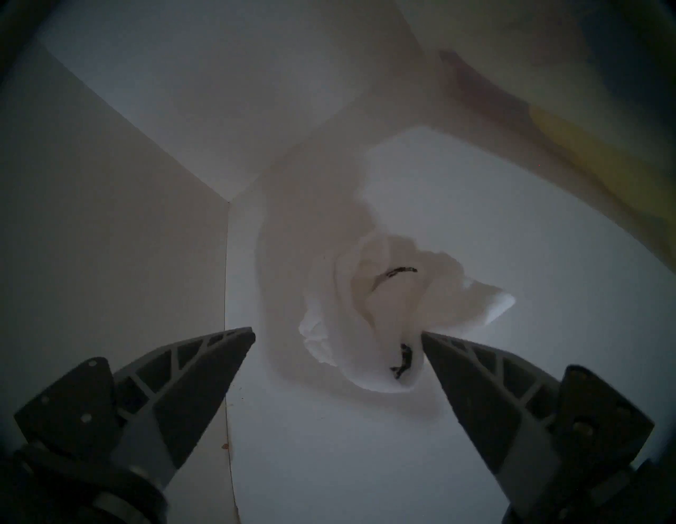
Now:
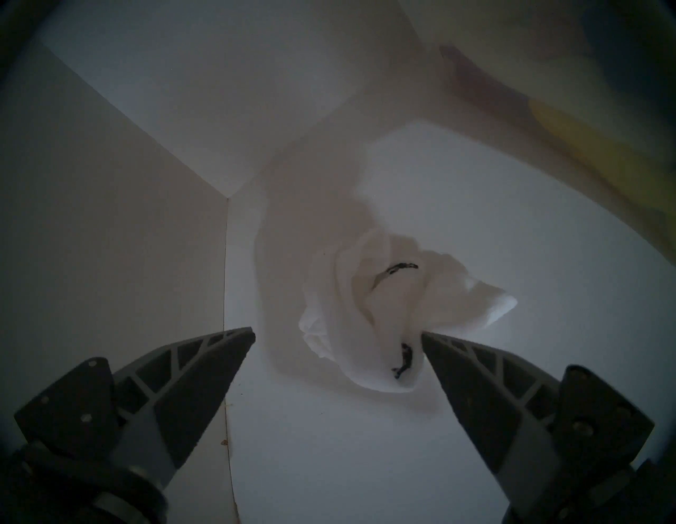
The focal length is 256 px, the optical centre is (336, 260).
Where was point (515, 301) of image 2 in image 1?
[513, 300]
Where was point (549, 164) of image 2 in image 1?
[547, 168]
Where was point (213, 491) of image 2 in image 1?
[213, 493]
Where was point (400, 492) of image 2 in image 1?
[401, 493]
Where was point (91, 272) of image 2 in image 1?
[92, 274]
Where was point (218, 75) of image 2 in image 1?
[220, 79]
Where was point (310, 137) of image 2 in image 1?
[311, 141]
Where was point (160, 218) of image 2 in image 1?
[161, 220]
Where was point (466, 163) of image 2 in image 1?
[465, 167]
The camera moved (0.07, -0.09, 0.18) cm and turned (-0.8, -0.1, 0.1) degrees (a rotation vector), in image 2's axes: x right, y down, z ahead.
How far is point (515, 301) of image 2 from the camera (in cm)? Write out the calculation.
In image 1: (513, 300)
Lens distortion: too large to triangulate
Estimated depth ≈ 13.8 cm
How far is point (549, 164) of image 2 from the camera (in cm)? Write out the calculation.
In image 1: (547, 168)
Lens distortion: too large to triangulate
Estimated depth ≈ 16.4 cm
